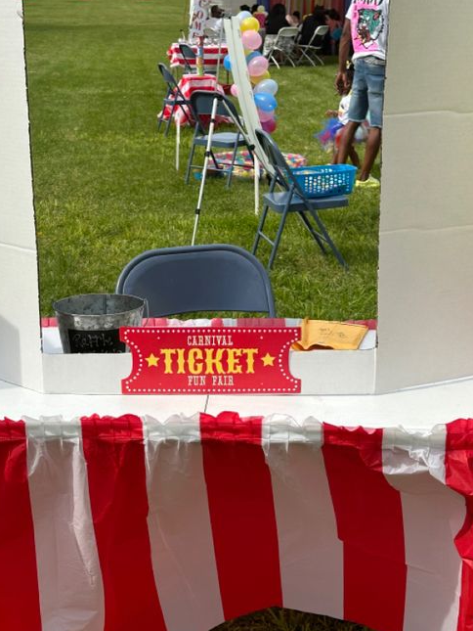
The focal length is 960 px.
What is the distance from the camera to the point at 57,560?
206 centimetres

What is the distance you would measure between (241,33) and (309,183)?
4.77 feet

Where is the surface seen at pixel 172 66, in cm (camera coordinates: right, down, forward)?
(-64, -250, 958)

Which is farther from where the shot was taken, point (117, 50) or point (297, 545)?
point (117, 50)

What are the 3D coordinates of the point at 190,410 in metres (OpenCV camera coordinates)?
(-0.10, 0.20, 2.00)

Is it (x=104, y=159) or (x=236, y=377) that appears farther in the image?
(x=104, y=159)

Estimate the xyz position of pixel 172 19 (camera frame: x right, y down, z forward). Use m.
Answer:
(-0.29, -1.34, 4.33)

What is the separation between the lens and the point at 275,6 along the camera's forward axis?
271cm

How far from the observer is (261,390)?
2050mm

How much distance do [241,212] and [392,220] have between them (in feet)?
11.8

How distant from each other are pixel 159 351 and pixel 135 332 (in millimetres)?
66

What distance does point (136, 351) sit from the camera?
204 centimetres

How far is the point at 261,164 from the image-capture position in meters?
5.01

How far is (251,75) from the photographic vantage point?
577cm

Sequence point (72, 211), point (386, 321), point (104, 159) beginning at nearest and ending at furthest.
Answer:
point (386, 321), point (72, 211), point (104, 159)

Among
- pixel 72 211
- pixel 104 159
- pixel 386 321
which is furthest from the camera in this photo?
pixel 104 159

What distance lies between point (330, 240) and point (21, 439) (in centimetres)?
278

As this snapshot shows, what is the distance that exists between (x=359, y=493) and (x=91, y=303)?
2.59ft

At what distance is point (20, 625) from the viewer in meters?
2.09

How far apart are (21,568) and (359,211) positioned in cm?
221

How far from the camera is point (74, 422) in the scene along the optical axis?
1914mm

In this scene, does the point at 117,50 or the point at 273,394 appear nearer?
the point at 273,394

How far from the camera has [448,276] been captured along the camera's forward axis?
1984 millimetres
